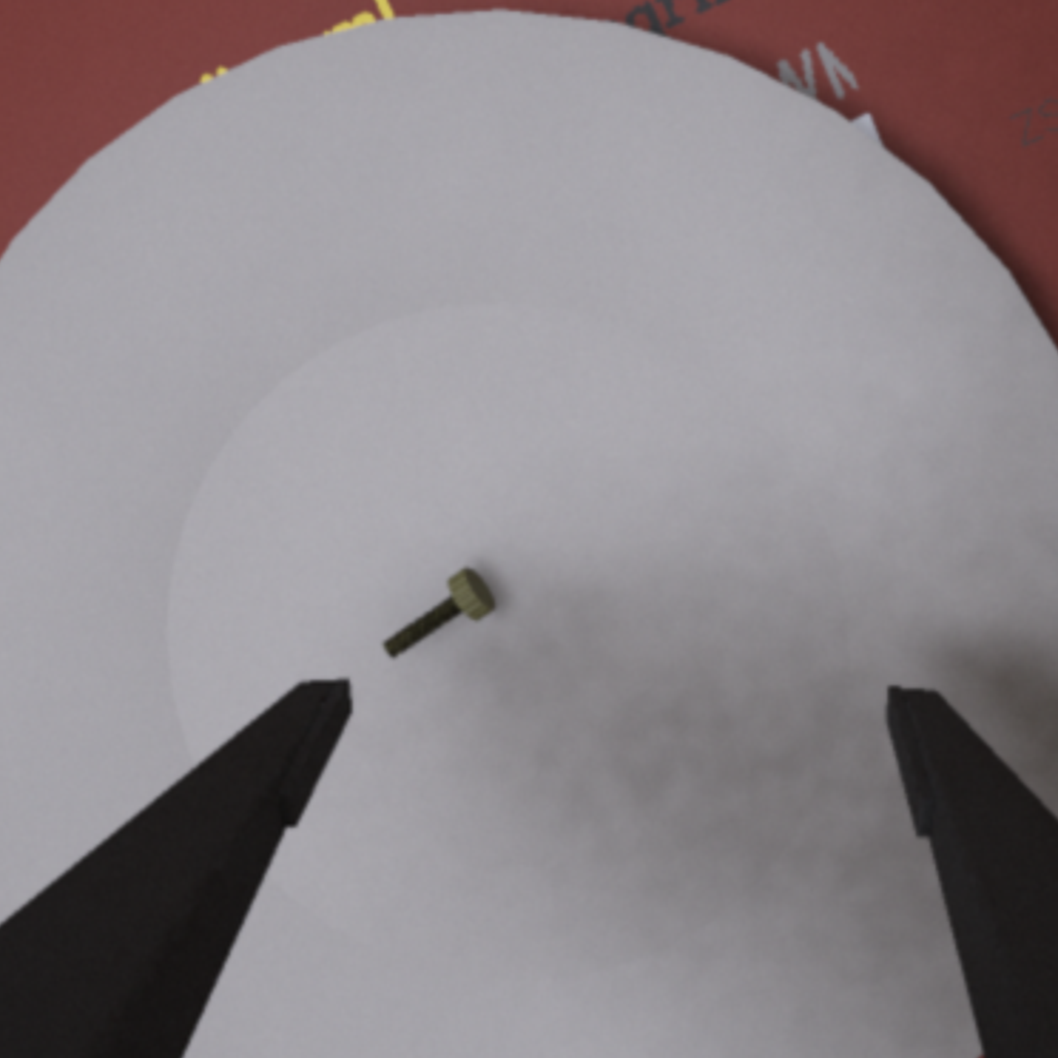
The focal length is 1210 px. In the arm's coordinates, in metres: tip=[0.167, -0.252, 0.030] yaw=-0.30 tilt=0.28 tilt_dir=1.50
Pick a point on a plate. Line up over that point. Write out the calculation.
Plate: at (655, 538)
Going straight down, the gripper lands at: (653, 623)
Error right in the image ≈ 0.000 m
Error up in the image ≈ 0.016 m
Image right, in the arm's axes = (cos(yaw), sin(yaw)) = (cos(-0.30), sin(-0.30)) = (0.955, -0.296)
Image up, in the arm's axes = (-sin(yaw), cos(yaw)) = (0.296, 0.955)
Move = error right * image right + error up * image up = 0.000 * (0.955, -0.296) + 0.016 * (0.296, 0.955) = (0.005, 0.015) m
Goal = tip + move = (0.167, -0.252) + (0.005, 0.015) = (0.172, -0.237) m
Length of the move = sqrt(0.005^2 + 0.015^2) = 0.016 m
Already lined up (within 0.02 m)? 0.016 < 0.02, so yes
